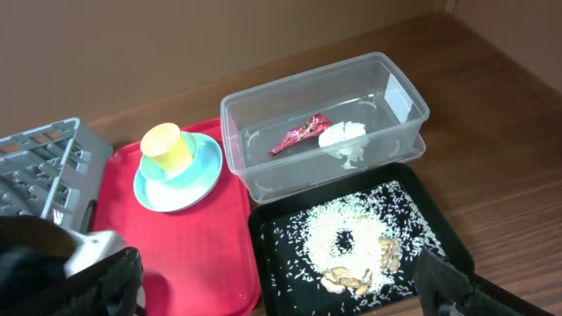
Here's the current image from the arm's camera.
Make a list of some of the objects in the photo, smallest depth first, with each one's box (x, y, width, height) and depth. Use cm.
- black tray: [249, 163, 225, 153]; 37.4 cm
- red tray: [93, 118, 167, 198]; 46.1 cm
- white crumpled tissue: [319, 121, 49, 48]; 50.2 cm
- yellow cup: [140, 123, 53, 51]; 50.2 cm
- light blue plate: [133, 133, 90, 79]; 54.8 cm
- red candy wrapper: [269, 113, 63, 42]; 55.5 cm
- light blue bowl: [139, 132, 77, 56]; 55.8 cm
- clear plastic container: [221, 53, 208, 151]; 57.2 cm
- gray plastic basket: [0, 118, 113, 115]; 61.7 cm

